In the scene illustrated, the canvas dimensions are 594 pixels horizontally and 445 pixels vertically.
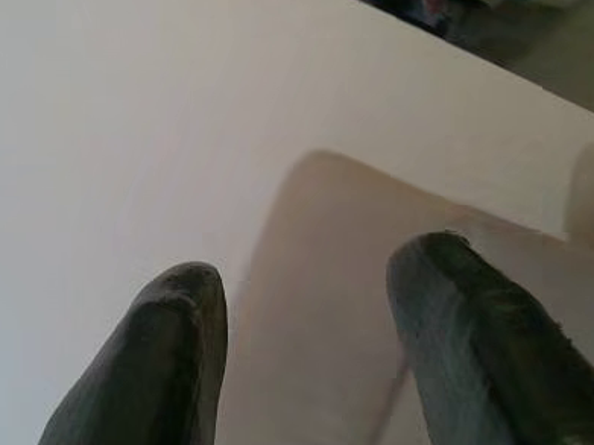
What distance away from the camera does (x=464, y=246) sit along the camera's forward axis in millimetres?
91

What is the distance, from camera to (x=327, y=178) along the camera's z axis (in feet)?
2.77

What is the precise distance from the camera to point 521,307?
0.07 m

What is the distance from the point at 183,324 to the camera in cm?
7.4

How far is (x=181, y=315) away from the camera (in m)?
0.08

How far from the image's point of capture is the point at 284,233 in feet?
2.66

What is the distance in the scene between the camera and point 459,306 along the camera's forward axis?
0.08 m
